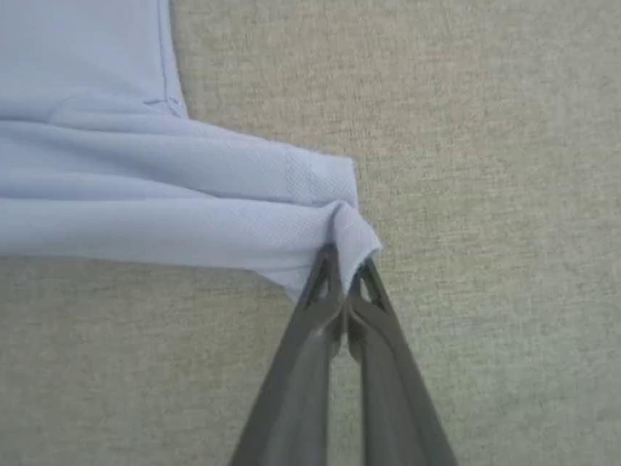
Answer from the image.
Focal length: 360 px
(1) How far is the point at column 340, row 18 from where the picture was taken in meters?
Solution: The camera sees the point at column 340, row 18 at a depth of 0.132 meters.
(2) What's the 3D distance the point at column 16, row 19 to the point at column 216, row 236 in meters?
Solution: distance from the point at column 16, row 19 to the point at column 216, row 236 is roughly 0.113 meters
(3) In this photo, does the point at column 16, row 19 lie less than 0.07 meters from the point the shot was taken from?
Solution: Nope
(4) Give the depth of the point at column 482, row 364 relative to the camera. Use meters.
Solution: Relative to the camera, the point at column 482, row 364 sits at a depth of 0.124 meters.
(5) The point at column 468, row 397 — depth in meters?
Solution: Seen from the camera, the point at column 468, row 397 lies at a depth of 0.123 meters.
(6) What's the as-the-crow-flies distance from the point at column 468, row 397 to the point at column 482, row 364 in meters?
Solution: The 3D distance between the point at column 468, row 397 and the point at column 482, row 364 comes to 0.012 meters.
